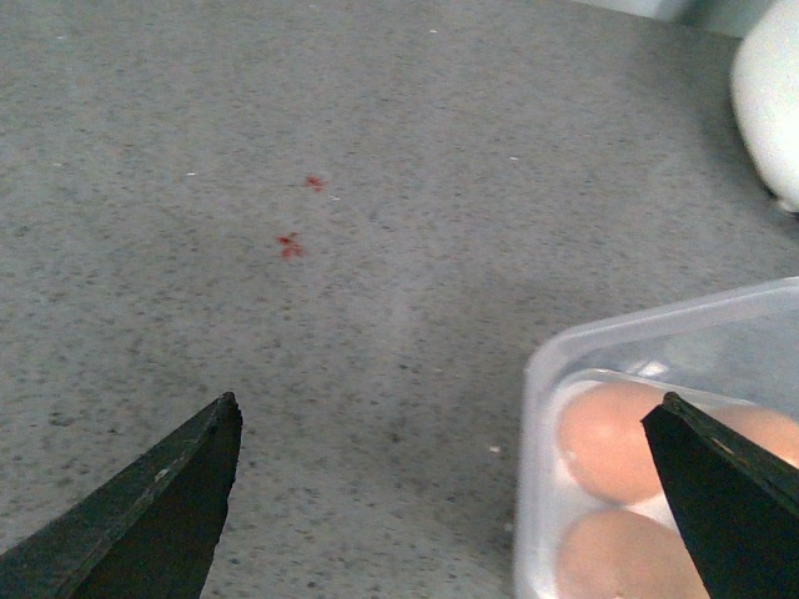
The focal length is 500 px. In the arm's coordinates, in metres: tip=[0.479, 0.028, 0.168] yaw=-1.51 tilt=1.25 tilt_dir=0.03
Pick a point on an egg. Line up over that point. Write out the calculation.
Egg: pixel (617, 554)
Spot straight below the gripper: (389, 557)
Gap right in the image ≈ 0.059 m
Gap up in the image ≈ -0.011 m
Image right, in the arm's axes = (cos(yaw), sin(yaw)) = (cos(-1.51), sin(-1.51)) = (0.061, -0.998)
Image up, in the arm's axes = (-sin(yaw), cos(yaw)) = (0.998, 0.061)
Move = gap right × image right + gap up × image up = 0.059 × (0.061, -0.998) + (-0.011) × (0.998, 0.061) = (-0.007, -0.060) m
New position = tip + move = (0.479, 0.028) + (-0.007, -0.060) = (0.472, -0.032) m
Distance to move = √((-0.007)² + (-0.060)²) = 0.060 m
Lined up to begin with (within 0.02 m)? 0.060 ≥ 0.02, so no
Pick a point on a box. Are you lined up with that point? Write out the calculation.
Box: pixel (747, 358)
Spot straight below the gripper: (389, 557)
Gap right in the image ≈ 0.180 m
Gap up in the image ≈ 0.097 m
Image right, in the arm's axes = (cos(yaw), sin(yaw)) = (cos(-1.51), sin(-1.51)) = (0.061, -0.998)
Image up, in the arm's axes = (-sin(yaw), cos(yaw)) = (0.998, 0.061)
Move = gap right × image right + gap up × image up = 0.180 × (0.061, -0.998) + 0.097 × (0.998, 0.061) = (0.108, -0.174) m
New position = tip + move = (0.479, 0.028) + (0.108, -0.174) = (0.587, -0.146) m
Distance to move = √(0.108² + (-0.174)²) = 0.205 m
Lined up (within 0.02 m)? 0.205 ≥ 0.02, so no
